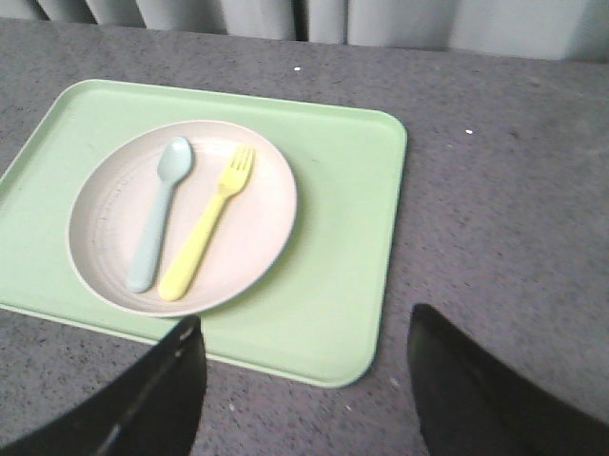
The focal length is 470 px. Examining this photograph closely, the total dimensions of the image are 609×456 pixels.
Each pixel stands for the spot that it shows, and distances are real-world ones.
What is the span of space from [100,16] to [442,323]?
2.138 feet

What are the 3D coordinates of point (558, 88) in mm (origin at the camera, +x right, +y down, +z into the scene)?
(259, -130, 477)

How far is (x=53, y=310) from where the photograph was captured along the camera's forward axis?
39.1cm

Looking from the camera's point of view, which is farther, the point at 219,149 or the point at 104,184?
the point at 219,149

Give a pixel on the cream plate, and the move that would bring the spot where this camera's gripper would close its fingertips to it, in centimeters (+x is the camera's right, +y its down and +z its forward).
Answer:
[258,229], offset (-4.2, -2.1, 30.1)

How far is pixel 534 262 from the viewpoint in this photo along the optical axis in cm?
37.7

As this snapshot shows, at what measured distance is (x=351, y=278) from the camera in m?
0.382

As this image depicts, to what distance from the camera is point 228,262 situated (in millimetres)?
402

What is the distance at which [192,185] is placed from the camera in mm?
451

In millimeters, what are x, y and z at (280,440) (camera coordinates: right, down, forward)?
(-15, 153, 324)

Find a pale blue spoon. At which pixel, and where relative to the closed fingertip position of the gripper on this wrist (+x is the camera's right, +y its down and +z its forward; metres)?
(160,214), offset (-0.132, -0.035, 0.313)

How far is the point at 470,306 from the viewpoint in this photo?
0.363 metres

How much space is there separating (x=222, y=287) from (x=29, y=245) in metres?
0.189

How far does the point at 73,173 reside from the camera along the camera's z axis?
47.2cm

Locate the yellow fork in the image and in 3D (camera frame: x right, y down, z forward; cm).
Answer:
[205, 233], at (-8.5, 1.4, 41.0)

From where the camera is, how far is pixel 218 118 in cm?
49.9

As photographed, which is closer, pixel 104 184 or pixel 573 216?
pixel 573 216

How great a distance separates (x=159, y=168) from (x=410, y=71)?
0.934ft

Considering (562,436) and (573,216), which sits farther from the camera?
(573,216)

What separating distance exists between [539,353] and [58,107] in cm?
52.0
